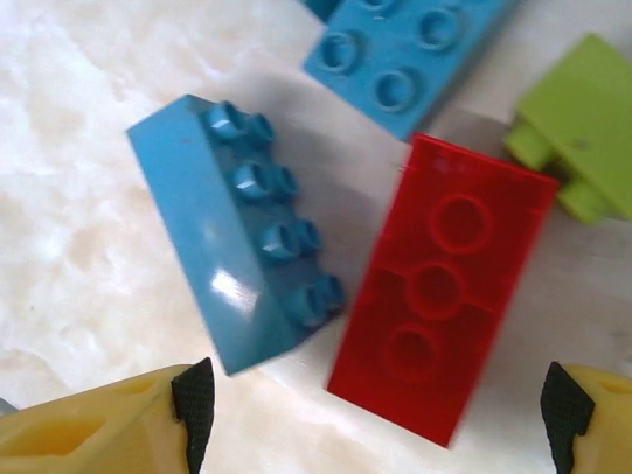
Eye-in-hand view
So which is further, the red brick or the table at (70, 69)?
Out of the red brick and the table, the one further from the camera is the table.
Tell me the actual length of the red brick. Give it in cm.
A ruler laid along the red brick would read about 6.5 cm.
Estimate the red brick's real width, not how big it looks in the image. Give it in cm.
To fit around the red brick, the fingers should spread 3.2 cm.
